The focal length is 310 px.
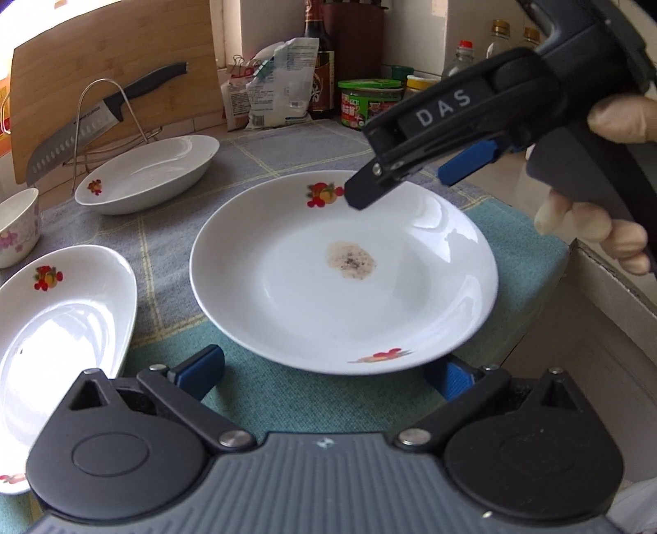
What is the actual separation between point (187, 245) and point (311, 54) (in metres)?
0.380

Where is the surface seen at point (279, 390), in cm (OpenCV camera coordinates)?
(-2.2, 5.6, 14.2)

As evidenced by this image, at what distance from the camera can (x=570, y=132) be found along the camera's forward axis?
89mm

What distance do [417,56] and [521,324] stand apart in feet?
1.612

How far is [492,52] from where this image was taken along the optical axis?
0.359 m

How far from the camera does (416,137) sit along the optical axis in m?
0.096

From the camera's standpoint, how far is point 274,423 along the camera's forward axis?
0.130 m

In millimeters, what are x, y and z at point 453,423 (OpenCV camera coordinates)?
(31, 36, 64)

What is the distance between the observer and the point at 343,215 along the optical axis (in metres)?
0.237

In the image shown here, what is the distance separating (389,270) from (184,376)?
0.138 m

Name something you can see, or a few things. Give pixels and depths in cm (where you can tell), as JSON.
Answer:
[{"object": "teal cloth", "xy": [287, 394], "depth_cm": 14.0}, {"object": "oval fruit-print dish", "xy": [61, 341]}, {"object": "wooden cutting board", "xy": [122, 69], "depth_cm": 29.3}, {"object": "knife", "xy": [98, 123], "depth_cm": 30.1}, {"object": "brownish speckled stain", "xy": [351, 261], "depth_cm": 20.2}]

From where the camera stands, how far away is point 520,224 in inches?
10.19

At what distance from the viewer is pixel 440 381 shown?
119mm

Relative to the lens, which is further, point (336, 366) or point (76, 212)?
point (76, 212)

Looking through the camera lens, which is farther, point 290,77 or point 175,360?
point 290,77

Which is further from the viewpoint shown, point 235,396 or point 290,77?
point 290,77

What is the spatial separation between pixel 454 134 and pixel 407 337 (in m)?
0.100

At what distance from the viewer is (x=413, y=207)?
22.1 centimetres
